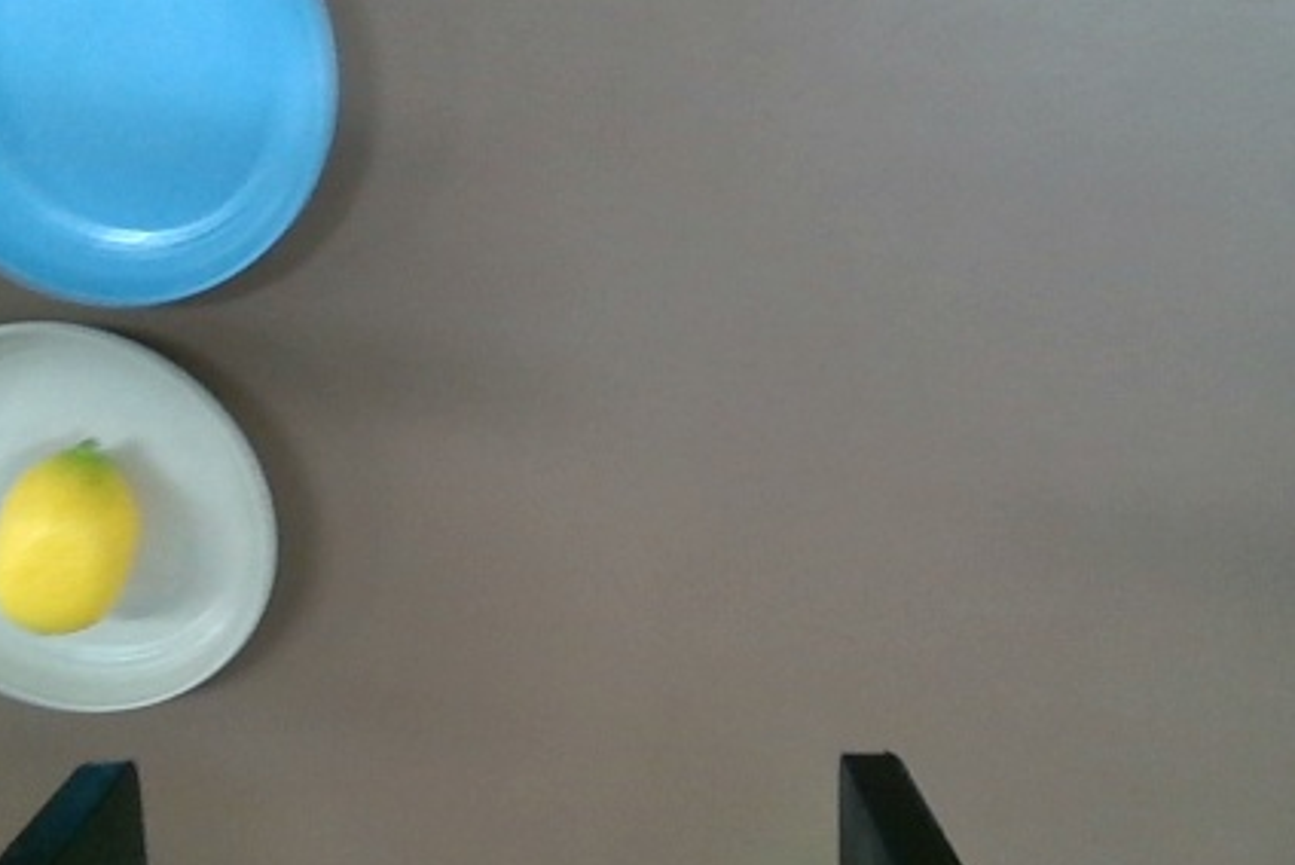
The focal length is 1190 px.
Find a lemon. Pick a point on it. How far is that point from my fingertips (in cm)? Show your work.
Where the fingertips would meet: pixel (494, 774), depth ≈ 16.4 cm
Lemon: pixel (65, 530), depth ≈ 51.5 cm
Ahead = object depth − fingertip depth = 51.5 − 16.4 = 35.1 cm
Right of the fingertips ≈ -21.1 cm
Down from the fingertips ≈ 2.2 cm
Total distance = √(ahead² + right² + down²) = √(35.1² + (-21.1)² + 2.2²) = 41.0 cm
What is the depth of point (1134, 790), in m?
0.58
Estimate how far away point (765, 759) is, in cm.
58.9
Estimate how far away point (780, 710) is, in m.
0.58
